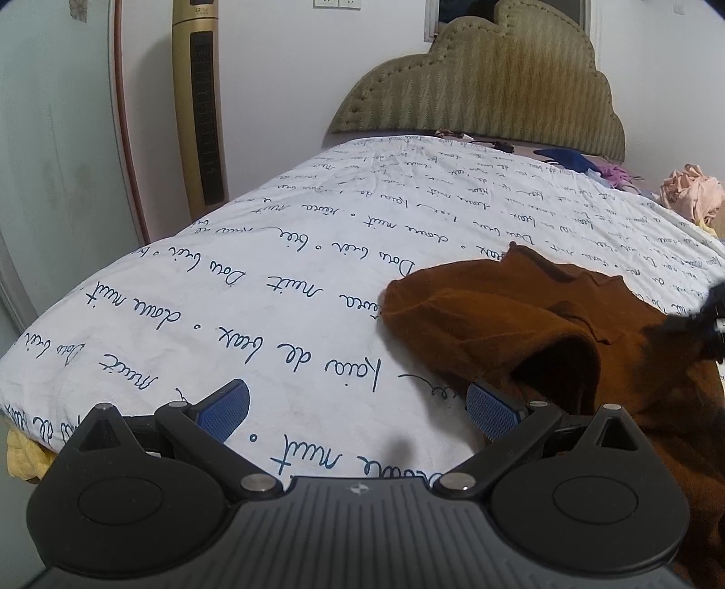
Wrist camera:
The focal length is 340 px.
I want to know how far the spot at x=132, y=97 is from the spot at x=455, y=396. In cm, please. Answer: around 124.4cm
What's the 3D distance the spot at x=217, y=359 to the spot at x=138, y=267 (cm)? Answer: around 12.9cm
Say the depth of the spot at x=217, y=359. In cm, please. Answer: around 21.1cm
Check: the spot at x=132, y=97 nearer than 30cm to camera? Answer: no
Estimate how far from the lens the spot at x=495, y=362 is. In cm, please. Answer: around 18.0cm
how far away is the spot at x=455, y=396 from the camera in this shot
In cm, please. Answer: around 21.0cm
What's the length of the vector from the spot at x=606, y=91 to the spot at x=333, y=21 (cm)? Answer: around 162.4cm
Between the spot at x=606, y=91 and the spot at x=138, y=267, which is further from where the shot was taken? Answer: the spot at x=606, y=91
